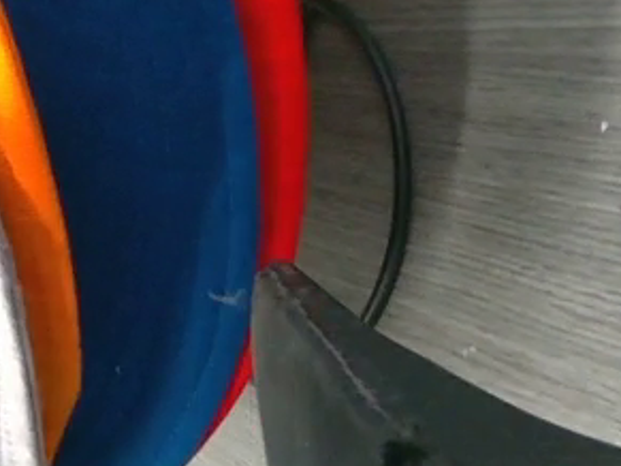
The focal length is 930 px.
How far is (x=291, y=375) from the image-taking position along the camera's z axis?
0.392ft

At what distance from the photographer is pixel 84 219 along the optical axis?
200 mm

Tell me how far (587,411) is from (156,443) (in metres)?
0.104

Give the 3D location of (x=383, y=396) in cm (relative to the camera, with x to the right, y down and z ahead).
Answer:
(0.6, 1.5, 9.2)

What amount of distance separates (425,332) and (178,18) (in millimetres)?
133

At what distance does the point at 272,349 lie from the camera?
133mm

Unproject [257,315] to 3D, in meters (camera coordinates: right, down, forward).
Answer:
(-0.009, 0.012, 0.144)

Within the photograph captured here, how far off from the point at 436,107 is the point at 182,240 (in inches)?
4.23

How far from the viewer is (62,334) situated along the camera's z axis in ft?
0.628

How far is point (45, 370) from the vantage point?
19.6cm

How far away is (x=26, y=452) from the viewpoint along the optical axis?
7.79 inches

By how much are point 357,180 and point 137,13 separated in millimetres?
132

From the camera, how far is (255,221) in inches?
8.07

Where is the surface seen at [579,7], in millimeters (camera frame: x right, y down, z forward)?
(65, -56, 243)

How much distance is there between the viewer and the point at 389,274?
0.293m

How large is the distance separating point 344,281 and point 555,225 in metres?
0.083

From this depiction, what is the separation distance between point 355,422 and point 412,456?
14 mm

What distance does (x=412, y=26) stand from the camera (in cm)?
28.8
